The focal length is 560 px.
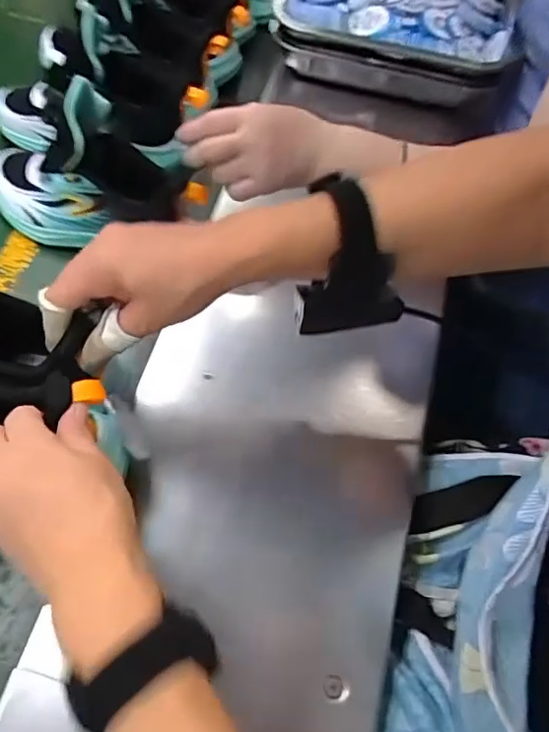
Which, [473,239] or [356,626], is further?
[356,626]

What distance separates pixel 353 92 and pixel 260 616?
0.57m

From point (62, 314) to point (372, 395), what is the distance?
25.8 centimetres

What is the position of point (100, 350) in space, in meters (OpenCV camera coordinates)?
(-0.115, -0.008, 0.353)

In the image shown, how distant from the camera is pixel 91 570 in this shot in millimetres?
232

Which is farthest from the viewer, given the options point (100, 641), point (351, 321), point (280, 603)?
point (280, 603)

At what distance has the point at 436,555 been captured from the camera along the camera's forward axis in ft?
1.53

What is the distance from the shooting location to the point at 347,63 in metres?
0.63

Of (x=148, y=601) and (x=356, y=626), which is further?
(x=356, y=626)

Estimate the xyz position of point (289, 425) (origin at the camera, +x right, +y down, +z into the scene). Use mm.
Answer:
(9, 54, 481)

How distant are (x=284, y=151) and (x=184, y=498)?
302 millimetres

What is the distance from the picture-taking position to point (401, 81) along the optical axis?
2.092 ft

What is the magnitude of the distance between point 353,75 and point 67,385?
0.50 m

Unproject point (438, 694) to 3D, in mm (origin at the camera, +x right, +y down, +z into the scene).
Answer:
(112, 233, 393)

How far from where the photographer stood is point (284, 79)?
0.69 meters

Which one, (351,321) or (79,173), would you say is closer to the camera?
(351,321)

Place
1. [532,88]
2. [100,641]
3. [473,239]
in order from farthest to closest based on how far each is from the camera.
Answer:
[532,88] > [473,239] > [100,641]

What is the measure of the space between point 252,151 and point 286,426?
228mm

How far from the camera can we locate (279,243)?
33.2cm

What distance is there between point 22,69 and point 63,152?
1.073 feet

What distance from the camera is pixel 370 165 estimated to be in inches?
19.86

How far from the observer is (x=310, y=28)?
0.62 metres

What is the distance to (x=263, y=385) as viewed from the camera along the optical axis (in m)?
0.48
